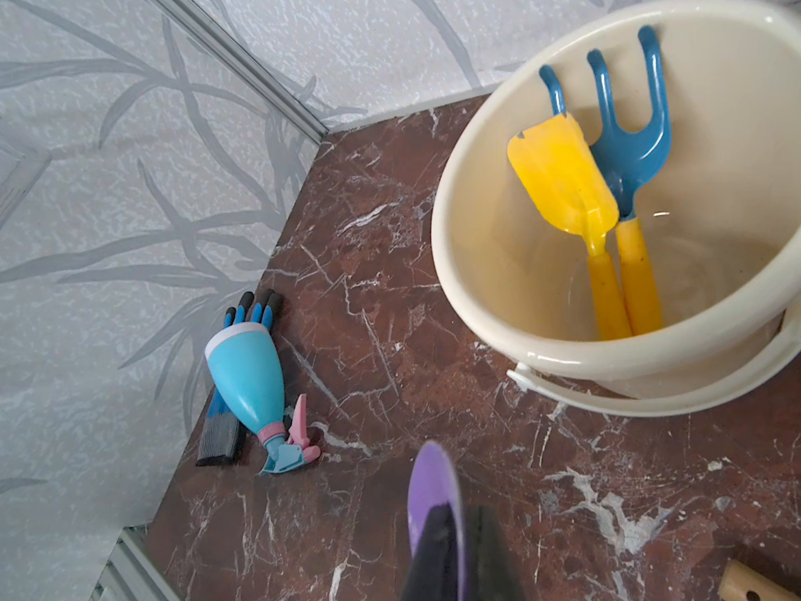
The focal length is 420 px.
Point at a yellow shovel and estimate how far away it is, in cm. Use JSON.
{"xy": [553, 163], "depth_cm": 29.8}
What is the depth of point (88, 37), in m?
0.60
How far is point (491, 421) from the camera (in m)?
0.40
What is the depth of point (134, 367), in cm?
66.5
